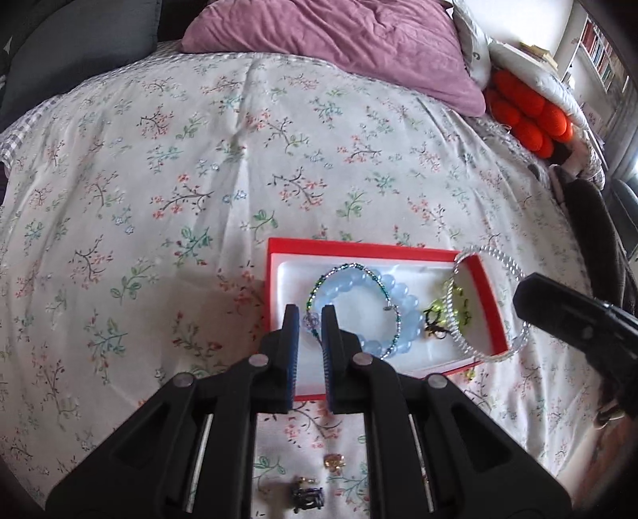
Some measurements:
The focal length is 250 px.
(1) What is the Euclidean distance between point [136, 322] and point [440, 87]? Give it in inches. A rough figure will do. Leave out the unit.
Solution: 29
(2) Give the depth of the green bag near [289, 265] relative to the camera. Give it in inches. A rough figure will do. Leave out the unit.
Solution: no green bag visible
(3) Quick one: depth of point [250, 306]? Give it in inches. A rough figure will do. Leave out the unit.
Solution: 7
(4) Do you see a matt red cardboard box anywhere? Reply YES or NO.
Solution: YES
